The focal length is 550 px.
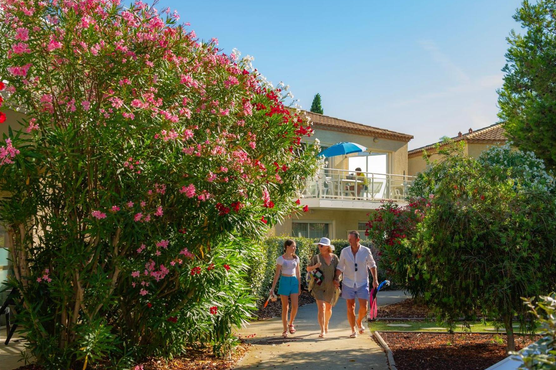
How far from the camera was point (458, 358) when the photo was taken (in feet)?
26.9

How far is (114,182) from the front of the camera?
6634 mm

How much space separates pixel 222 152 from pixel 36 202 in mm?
2431

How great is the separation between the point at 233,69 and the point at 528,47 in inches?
331

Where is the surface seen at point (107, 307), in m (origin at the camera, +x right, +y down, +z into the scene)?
(-2.04, 1.46, 6.55)

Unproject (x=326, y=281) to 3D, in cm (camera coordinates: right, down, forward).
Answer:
(93, 184, 1054)

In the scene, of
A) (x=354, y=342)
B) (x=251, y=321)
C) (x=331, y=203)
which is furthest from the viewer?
(x=331, y=203)

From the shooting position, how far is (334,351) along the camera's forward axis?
8927 mm

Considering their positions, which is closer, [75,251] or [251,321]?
[75,251]

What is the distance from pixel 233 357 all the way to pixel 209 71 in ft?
13.8

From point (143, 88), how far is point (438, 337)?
22.4 ft

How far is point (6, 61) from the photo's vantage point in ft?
20.7

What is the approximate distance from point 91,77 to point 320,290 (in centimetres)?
596

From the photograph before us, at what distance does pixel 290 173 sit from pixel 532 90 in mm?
7574

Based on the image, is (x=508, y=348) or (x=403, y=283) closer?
(x=508, y=348)

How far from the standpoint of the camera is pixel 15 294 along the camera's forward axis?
24.2 feet

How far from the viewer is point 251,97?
26.7ft

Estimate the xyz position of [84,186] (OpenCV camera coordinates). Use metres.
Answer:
(-2.44, 0.02, 6.91)

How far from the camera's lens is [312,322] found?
39.4 ft

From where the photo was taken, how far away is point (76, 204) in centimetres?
655

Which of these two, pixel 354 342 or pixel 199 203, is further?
pixel 354 342

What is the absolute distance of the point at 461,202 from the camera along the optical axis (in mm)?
7908

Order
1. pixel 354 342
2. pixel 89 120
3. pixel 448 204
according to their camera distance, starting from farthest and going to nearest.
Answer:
pixel 354 342
pixel 448 204
pixel 89 120
